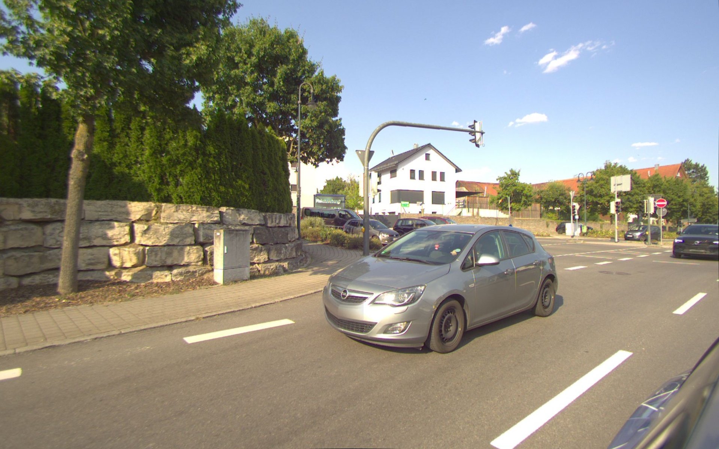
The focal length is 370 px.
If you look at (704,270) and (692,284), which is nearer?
(692,284)

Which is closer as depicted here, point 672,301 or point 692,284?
point 672,301

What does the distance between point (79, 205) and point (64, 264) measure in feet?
3.49

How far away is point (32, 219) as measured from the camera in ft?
24.2

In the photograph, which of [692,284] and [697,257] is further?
[697,257]

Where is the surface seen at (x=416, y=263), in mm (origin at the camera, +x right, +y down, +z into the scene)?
(793, 544, 4785)

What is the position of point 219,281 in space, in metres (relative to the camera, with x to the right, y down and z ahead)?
(-3.03, 1.32, 8.30)

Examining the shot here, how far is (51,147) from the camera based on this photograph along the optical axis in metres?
8.14

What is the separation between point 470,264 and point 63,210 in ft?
25.1

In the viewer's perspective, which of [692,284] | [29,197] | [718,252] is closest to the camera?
[29,197]

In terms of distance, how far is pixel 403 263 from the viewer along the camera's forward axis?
4736mm

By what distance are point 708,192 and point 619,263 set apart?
2507 inches

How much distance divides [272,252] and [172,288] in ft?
10.3

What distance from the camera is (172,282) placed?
7845 mm

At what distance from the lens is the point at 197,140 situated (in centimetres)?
950

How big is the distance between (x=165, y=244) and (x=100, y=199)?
69.5 inches

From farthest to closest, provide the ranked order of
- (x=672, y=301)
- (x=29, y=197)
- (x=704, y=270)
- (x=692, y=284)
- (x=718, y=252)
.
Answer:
(x=718, y=252) > (x=704, y=270) > (x=692, y=284) > (x=29, y=197) > (x=672, y=301)

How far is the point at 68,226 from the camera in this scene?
22.2 feet

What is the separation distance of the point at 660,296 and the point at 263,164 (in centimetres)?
1012

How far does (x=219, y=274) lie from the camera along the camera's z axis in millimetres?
8335

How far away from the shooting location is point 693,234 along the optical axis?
17.2 meters

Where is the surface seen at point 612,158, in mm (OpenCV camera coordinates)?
(29877, -6841, 43011)

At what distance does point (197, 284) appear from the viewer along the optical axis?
312 inches
